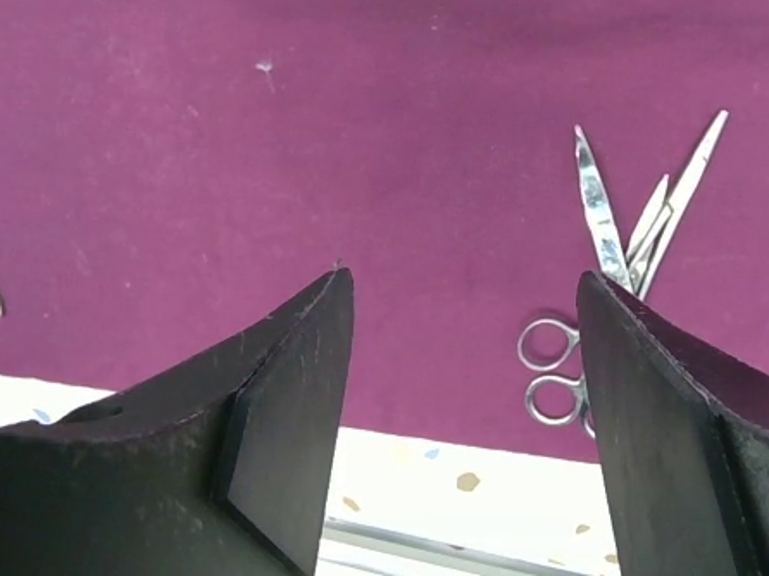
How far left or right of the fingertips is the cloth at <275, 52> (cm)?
8.5 centimetres left
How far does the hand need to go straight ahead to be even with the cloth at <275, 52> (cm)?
About 15.9 centimetres
